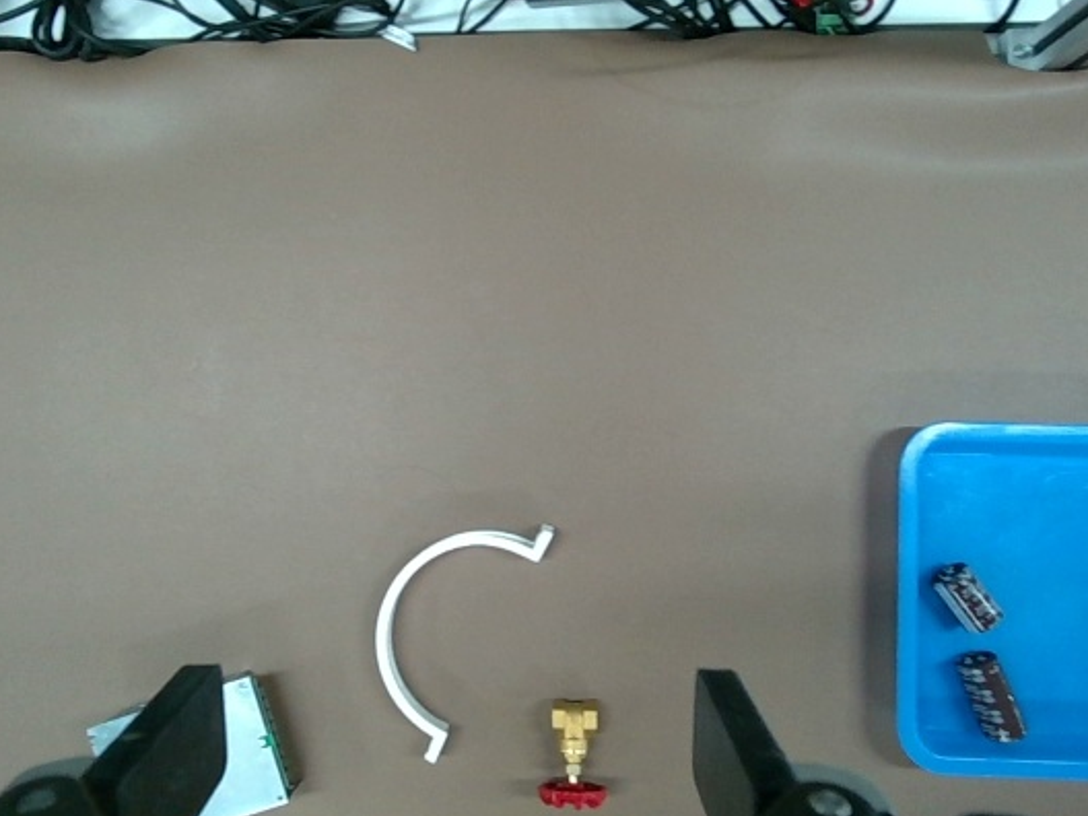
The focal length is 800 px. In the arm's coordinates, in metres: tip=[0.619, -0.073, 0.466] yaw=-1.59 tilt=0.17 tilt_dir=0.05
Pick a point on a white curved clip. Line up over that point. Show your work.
White curved clip: at (532, 551)
Spot straight below the gripper: (506, 541)
Offset right in the picture ~ 0.020 m
Offset up in the picture ~ -0.008 m
Picture right, in the arm's axes = (cos(yaw), sin(yaw)) = (cos(-1.59), sin(-1.59)) = (-0.019, -1.000)
Picture up, in the arm's axes = (-sin(yaw), cos(yaw)) = (1.000, -0.019)
Move = offset right * picture right + offset up * picture up = 0.020 * (-0.019, -1.000) + (-0.008) * (1.000, -0.019) = (-0.008, -0.020) m
Target = tip + move = (0.619, -0.073) + (-0.008, -0.020) = (0.611, -0.093) m
Length of the move = sqrt((-0.008)**2 + (-0.020)**2) = 0.022 m
Lined up already (within 0.02 m)? 0.022 >= 0.02, so no
